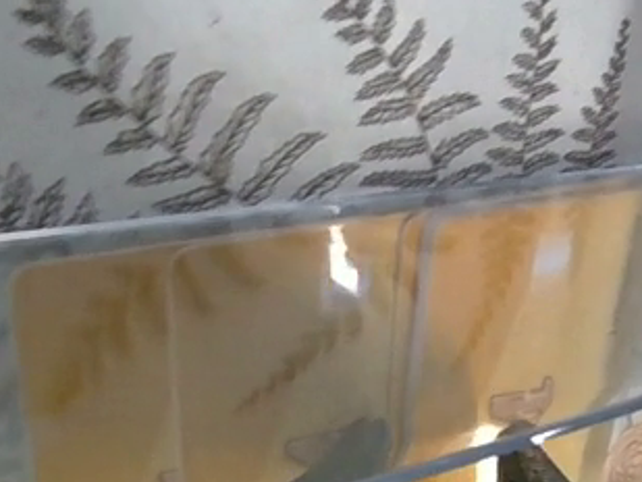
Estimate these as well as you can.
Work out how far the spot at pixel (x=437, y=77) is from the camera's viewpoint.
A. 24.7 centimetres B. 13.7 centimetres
B. 13.7 centimetres
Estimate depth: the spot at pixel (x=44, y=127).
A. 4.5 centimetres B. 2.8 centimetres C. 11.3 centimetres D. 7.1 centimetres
C. 11.3 centimetres
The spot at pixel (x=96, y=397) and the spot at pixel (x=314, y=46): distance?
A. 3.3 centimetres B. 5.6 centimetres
B. 5.6 centimetres
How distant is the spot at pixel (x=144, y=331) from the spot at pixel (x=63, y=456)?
2.0 centimetres
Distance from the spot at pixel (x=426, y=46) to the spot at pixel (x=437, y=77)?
0.5 centimetres
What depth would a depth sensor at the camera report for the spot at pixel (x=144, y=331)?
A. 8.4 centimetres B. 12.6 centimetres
B. 12.6 centimetres
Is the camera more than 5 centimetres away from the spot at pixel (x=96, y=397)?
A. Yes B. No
A. Yes
